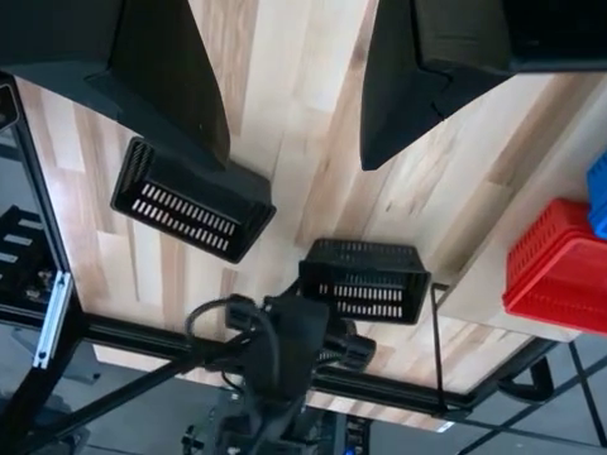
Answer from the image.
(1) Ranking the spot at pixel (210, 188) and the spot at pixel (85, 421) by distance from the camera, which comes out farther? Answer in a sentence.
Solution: The more distant is the spot at pixel (85, 421).
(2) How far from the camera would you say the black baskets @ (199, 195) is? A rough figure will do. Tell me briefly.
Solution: About 517 mm.
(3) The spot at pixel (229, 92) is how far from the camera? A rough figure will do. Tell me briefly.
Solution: Close to 411 mm.
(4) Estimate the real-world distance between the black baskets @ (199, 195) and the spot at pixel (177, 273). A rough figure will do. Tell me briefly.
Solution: approx 176 mm
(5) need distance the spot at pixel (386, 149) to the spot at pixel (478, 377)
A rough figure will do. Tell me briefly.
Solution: Roughly 757 mm in a straight line.
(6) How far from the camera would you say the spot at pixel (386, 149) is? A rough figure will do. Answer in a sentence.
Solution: It's about 89 mm away.
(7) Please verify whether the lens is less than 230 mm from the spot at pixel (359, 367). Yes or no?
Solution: no
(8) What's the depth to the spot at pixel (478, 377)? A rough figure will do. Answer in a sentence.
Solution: It's about 721 mm away.
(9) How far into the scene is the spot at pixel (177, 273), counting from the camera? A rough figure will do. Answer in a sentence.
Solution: Its depth is about 639 mm.
